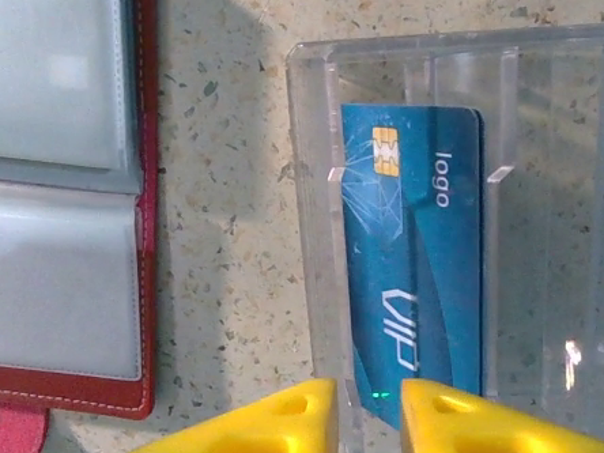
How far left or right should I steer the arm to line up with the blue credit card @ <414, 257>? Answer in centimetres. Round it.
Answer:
1 centimetre to the right
